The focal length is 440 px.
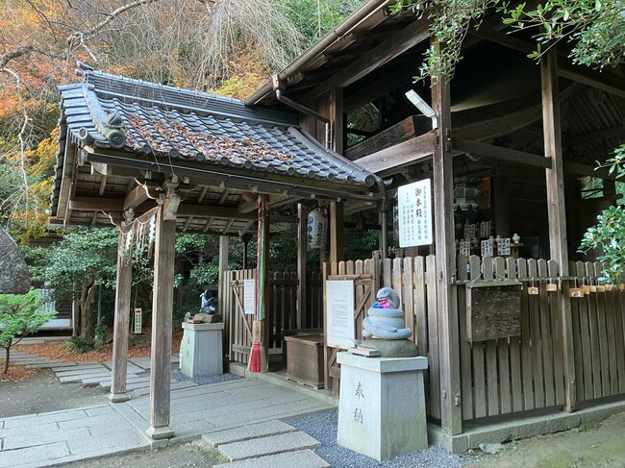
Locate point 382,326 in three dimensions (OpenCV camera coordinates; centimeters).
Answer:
(78, 103, 494)

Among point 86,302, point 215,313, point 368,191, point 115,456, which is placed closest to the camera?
point 115,456

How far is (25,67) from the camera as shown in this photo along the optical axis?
31.2ft

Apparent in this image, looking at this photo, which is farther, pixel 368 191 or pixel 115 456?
pixel 368 191

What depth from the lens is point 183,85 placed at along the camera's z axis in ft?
23.9

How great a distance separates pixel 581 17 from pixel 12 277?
8.16 m

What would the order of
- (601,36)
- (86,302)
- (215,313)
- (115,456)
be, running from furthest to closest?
(86,302) → (215,313) → (115,456) → (601,36)

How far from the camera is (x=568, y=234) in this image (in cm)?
1011

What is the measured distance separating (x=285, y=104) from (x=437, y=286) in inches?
180

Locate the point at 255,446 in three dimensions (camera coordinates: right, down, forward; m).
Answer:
(-0.61, 2.26, 4.71)

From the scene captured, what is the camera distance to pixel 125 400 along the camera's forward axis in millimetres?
6840

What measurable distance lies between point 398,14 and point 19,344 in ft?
51.4

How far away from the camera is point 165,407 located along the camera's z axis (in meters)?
5.08

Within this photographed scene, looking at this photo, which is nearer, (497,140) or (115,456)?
(115,456)

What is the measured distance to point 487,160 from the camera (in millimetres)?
9211

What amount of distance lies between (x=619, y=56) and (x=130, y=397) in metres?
7.71

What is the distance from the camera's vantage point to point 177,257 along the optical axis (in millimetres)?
14648

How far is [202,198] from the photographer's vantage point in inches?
315

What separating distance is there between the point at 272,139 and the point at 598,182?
37.0 ft

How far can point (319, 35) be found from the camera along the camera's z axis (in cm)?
902

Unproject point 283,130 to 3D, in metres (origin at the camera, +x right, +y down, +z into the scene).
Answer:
(-0.53, -1.86, 7.95)

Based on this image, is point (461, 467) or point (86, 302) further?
point (86, 302)

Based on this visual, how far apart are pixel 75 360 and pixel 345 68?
34.7 feet
